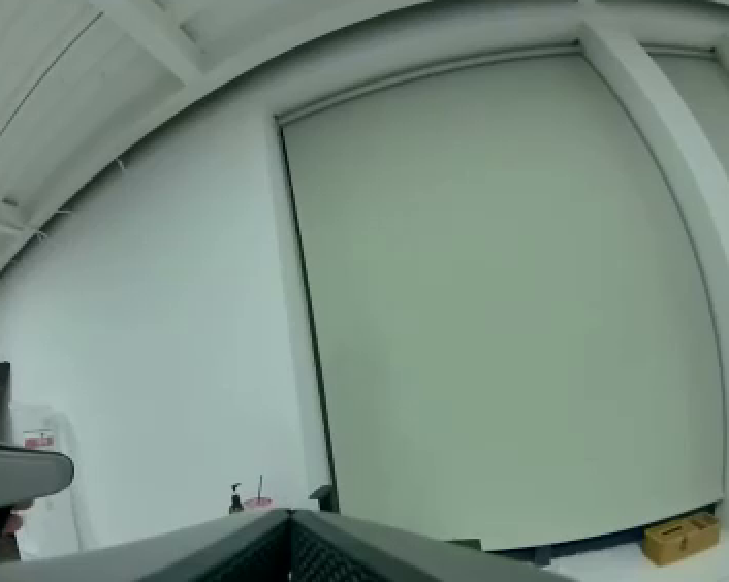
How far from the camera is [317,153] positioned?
137.9cm

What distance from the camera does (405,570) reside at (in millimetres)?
58

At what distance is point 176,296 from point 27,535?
163.2 cm

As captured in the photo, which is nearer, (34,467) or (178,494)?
(34,467)

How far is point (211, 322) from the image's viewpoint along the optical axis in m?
1.091

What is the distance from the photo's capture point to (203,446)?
0.959 m

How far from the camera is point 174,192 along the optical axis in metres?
1.331

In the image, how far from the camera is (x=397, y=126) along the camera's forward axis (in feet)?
4.333

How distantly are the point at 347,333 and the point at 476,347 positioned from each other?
0.450 m

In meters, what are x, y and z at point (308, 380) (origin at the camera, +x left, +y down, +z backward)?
(0.194, 0.320, -1.063)

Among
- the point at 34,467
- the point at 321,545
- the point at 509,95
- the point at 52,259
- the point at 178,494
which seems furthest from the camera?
the point at 52,259

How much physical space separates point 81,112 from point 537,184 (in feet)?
7.288

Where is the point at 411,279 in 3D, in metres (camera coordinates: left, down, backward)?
(-0.170, -0.042, -1.142)

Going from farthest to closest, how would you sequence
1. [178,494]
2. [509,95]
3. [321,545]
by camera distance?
1. [509,95]
2. [178,494]
3. [321,545]

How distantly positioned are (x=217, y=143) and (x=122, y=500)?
1.810 metres

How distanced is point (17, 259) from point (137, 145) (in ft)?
5.986

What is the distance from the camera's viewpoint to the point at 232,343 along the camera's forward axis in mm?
1048

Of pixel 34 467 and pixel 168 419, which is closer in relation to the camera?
pixel 34 467

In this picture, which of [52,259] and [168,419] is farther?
[52,259]

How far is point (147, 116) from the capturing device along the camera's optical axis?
4.253ft

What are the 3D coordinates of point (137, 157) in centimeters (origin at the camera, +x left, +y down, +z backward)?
(127.7, -85.8, -150.3)

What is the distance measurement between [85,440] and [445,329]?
6.084ft

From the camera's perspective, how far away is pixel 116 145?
136.1 cm
